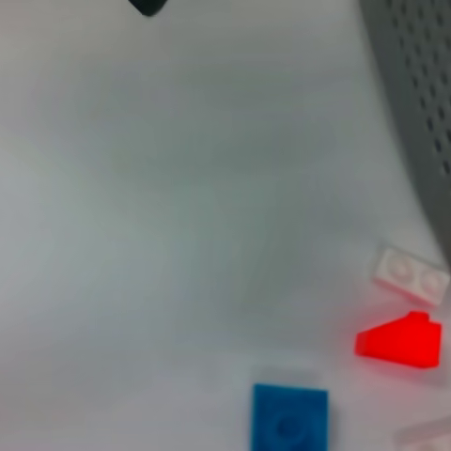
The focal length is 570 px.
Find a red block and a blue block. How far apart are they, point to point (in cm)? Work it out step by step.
Red block: pixel (400, 341), depth: about 25.9 cm
Blue block: pixel (289, 417), depth: about 25.6 cm
Difference in the image plane: about 6.1 cm
Depth difference = 25.9 - 25.6 = 0.3 cm
Total distance = sqrt(difference in the image plane^2 + depth difference^2) = sqrt(6.1^2 + 0.3^2) = 6.1 cm
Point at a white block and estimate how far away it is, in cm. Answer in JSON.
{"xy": [410, 272], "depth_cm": 27.8}
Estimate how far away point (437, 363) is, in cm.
25.8
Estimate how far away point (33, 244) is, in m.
0.278
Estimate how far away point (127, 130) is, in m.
0.296
